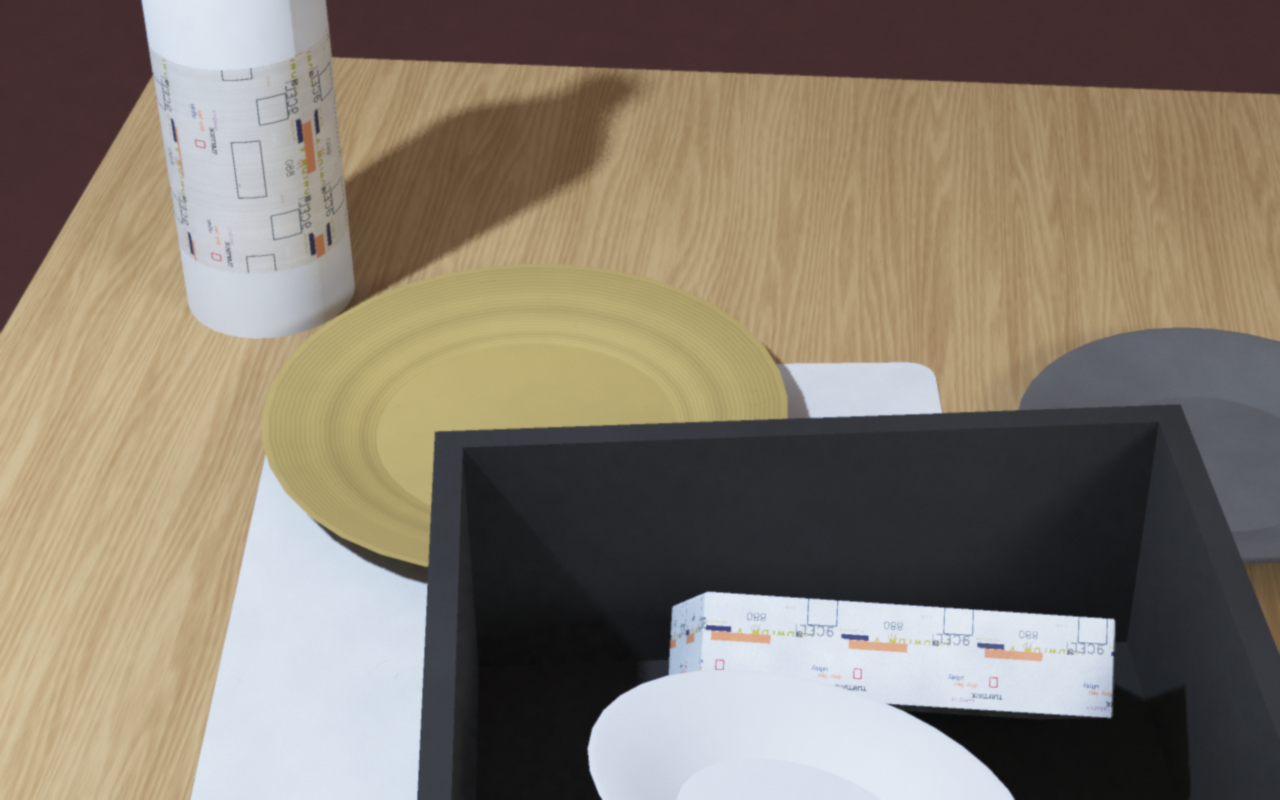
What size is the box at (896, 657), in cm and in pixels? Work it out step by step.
Real size ≈ 17.1 cm
Edge pixels: (671, 642), (1113, 672)
Size in pixels = √((1113 - 671)² + (672 - 642)²) = 443 px
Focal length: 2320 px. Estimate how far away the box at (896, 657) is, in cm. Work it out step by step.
Depth = focal length · real size / size in pixels = 2320 · 17.1 / 443 = 89.6 cm
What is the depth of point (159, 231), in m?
1.28
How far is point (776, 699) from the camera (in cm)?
84.3
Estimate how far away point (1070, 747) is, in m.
0.94
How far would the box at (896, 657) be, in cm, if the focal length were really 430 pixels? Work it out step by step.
Depth = focal length · real size / size in pixels = 430 · 17.1 / 443 = 16.6 cm
